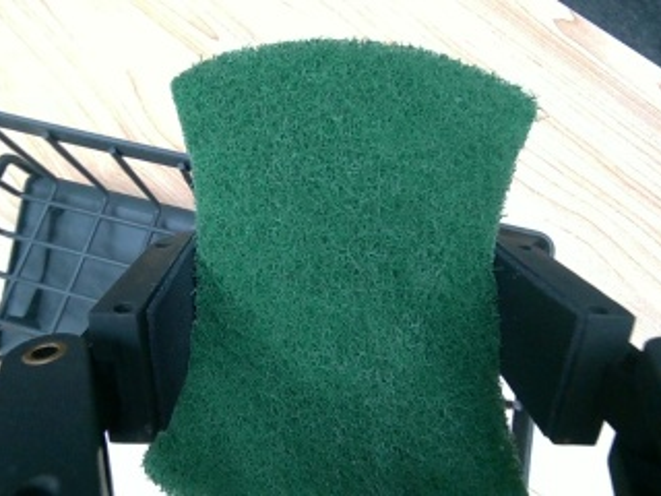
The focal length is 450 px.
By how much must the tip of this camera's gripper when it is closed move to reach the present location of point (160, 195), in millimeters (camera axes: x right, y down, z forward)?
(-102, -37, 145)

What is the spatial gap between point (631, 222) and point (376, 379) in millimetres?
247

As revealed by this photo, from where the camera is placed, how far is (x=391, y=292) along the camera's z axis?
3.23 inches

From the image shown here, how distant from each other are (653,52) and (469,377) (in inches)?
51.05

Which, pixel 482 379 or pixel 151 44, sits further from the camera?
pixel 151 44

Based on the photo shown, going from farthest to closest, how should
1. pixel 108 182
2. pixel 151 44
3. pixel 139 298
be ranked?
pixel 151 44, pixel 108 182, pixel 139 298

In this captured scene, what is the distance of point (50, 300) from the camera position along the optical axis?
0.212 meters

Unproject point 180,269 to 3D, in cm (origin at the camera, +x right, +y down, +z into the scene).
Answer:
(-2.7, 0.4, 8.0)

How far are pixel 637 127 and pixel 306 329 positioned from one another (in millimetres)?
290

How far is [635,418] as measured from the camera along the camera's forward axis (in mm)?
67

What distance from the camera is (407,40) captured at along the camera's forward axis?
0.294 meters

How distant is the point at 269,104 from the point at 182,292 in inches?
1.47

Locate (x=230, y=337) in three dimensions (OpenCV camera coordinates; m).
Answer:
(-0.019, 0.017, 0.083)

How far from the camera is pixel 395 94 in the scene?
80 mm

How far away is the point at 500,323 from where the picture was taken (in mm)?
89

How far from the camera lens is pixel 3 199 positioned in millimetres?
253

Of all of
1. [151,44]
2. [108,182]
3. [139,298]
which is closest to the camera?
[139,298]

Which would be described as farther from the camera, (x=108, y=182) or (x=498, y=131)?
(x=108, y=182)

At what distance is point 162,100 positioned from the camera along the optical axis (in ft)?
0.900

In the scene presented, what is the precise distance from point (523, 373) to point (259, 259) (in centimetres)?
5.1

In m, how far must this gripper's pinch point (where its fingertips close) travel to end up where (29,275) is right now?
0.182

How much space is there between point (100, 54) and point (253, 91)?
26.3 cm

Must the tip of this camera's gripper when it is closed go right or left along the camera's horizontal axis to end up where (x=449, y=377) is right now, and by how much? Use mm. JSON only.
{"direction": "right", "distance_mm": 20}

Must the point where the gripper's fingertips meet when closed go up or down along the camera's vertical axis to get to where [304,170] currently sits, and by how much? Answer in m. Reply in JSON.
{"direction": "up", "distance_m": 0.020}

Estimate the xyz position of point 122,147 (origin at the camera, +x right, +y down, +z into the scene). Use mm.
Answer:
(-75, -36, 156)

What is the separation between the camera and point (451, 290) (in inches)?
3.32
